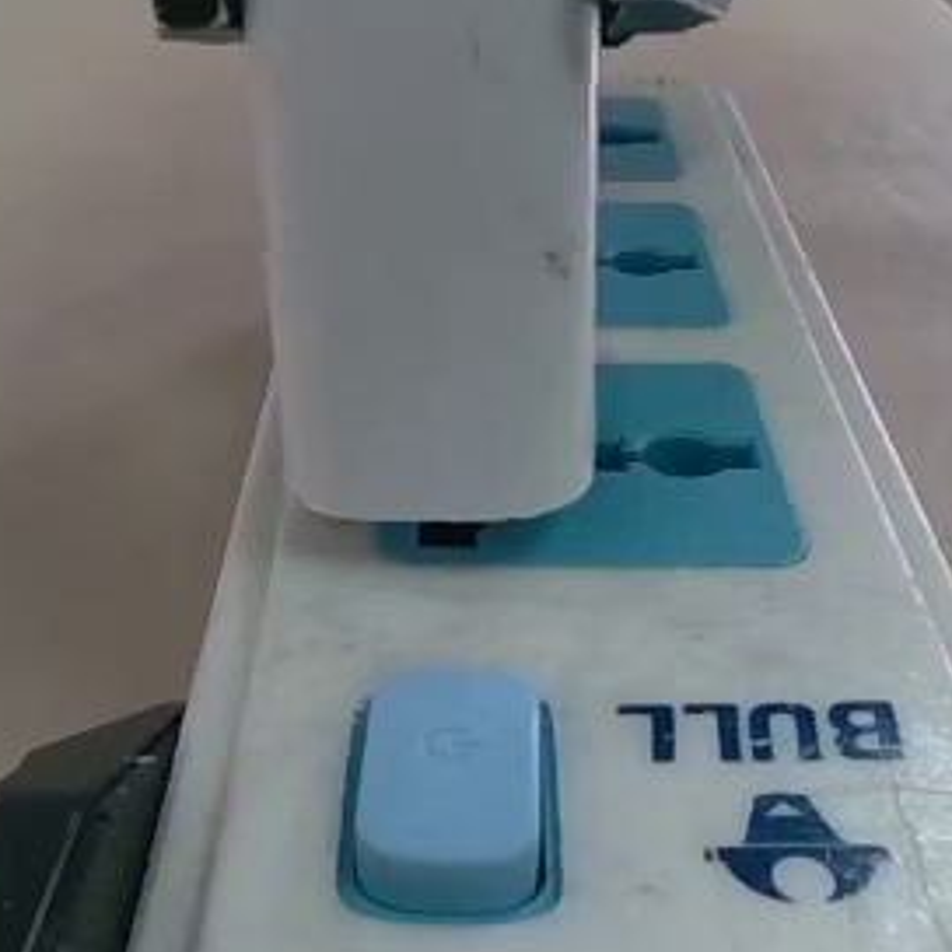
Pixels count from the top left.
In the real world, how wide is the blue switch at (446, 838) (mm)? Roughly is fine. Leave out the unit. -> 12
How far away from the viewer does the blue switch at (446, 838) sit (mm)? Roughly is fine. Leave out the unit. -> 80
